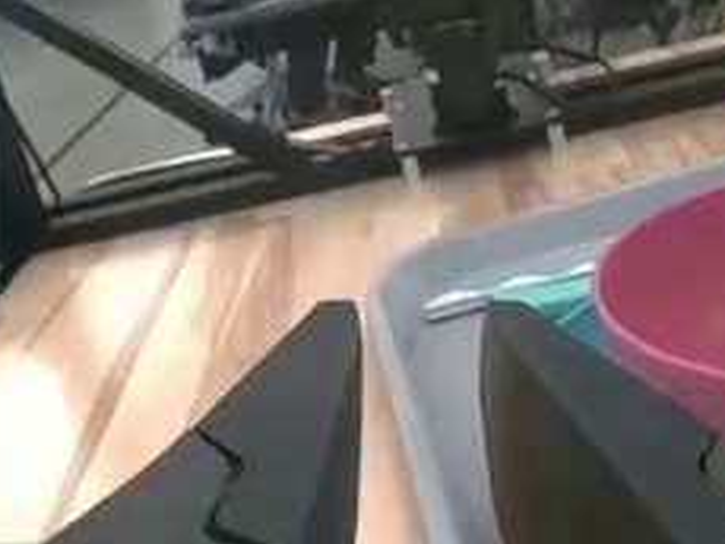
> please estimate depth for the spot at pixel (672, 245)
Measure in centimetres. Just the number.
38.4
> The spot at pixel (42, 181) and the spot at pixel (210, 469): which one is nearer to the camera?
spot at pixel (210, 469)
> Which one is deeper in the image, the spot at pixel (131, 83) or the spot at pixel (283, 295)?
spot at pixel (131, 83)
> Give me the depth of the spot at pixel (254, 330). Measure in centimetres. Just the number.
57.9
> Checking: how far is the spot at pixel (254, 330) from the spot at pixel (672, 245)? Measure in centimetres. Just the number.
26.5
> Please give distance of the spot at pixel (42, 181) from the spot at pixel (131, 83). Measure in centimetres. Just the number.
12.4
> what depth is the spot at pixel (36, 11) at
Measure in centimetres. Just the number.
74.6
